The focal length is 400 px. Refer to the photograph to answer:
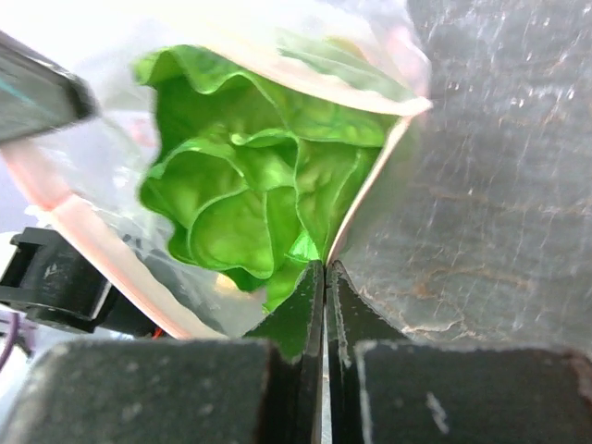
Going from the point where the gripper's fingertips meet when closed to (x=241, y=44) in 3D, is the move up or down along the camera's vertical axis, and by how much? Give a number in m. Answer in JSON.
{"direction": "up", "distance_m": 0.073}

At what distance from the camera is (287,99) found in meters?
0.13

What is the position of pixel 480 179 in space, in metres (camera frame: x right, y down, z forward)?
(0.128, -0.029, 0.267)

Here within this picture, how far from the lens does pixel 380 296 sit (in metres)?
0.28

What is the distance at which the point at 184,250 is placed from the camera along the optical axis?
0.17m

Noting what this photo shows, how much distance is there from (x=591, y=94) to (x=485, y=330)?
166 millimetres

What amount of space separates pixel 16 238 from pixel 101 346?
0.40 metres

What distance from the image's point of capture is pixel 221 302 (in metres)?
0.39

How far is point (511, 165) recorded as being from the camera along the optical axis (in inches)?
10.11

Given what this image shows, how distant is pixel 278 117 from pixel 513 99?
219mm

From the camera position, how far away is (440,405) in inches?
1.16

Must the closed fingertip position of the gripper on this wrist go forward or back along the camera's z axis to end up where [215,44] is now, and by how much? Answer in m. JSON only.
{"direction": "back", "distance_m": 0.022}

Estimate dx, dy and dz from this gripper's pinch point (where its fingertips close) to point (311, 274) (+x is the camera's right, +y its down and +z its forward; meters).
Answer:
(-0.006, -0.001, -0.023)

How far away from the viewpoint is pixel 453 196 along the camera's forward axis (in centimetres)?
27.6

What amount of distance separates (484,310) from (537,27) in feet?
0.73

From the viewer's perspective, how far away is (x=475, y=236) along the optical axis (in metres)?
0.25

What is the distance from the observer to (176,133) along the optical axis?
0.15 m

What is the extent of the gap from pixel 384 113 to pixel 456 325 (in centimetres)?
15.4

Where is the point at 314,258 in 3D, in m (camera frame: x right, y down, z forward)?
(0.008, 0.014, 0.152)

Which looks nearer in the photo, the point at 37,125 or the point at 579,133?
the point at 37,125

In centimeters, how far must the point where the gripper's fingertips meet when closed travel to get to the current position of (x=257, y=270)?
3.1

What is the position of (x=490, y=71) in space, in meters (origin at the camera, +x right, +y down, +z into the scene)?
(0.153, -0.118, 0.301)

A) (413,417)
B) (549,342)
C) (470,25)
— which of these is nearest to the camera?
(413,417)

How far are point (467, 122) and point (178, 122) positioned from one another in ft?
0.75

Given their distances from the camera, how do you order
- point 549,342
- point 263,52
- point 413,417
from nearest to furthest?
point 413,417 < point 263,52 < point 549,342

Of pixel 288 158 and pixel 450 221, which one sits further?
pixel 450 221

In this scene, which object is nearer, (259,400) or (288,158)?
(259,400)
